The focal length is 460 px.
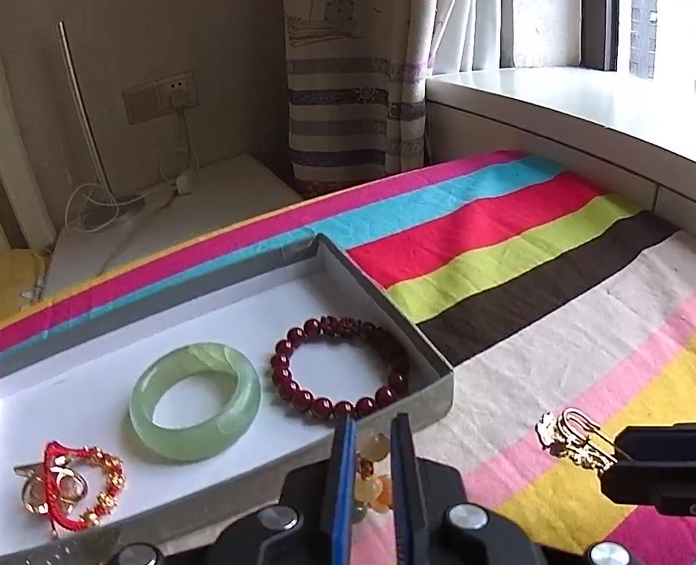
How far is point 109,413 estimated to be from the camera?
9.87 inches

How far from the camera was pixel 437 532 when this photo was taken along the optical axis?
7.4 centimetres

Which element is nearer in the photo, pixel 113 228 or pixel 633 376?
pixel 633 376

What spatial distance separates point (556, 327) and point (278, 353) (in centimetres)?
17.5

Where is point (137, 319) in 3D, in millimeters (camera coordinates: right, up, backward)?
(-150, -24, -303)

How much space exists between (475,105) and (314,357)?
0.474 metres

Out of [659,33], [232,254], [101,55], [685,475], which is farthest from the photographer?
[101,55]

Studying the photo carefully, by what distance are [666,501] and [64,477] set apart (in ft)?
0.921

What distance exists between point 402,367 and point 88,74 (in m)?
1.007

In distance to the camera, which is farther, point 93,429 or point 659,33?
point 659,33

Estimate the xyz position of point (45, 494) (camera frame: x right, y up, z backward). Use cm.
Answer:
(-14.3, -9.5, -16.3)

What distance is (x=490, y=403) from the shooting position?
9.09 inches

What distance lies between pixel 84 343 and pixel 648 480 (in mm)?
338

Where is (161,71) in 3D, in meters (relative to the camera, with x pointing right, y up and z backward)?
(-0.433, 0.492, -0.924)

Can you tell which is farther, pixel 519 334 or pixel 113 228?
pixel 113 228

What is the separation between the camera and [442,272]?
0.335m

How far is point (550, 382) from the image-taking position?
0.775 feet

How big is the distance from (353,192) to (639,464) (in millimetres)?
389

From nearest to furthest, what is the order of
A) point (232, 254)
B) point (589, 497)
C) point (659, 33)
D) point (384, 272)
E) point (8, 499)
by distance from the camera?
point (589, 497), point (8, 499), point (384, 272), point (232, 254), point (659, 33)

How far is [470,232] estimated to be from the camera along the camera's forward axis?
37.1 centimetres

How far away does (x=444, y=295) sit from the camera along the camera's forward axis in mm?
312

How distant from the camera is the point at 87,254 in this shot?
78.3cm

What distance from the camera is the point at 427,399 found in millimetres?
209
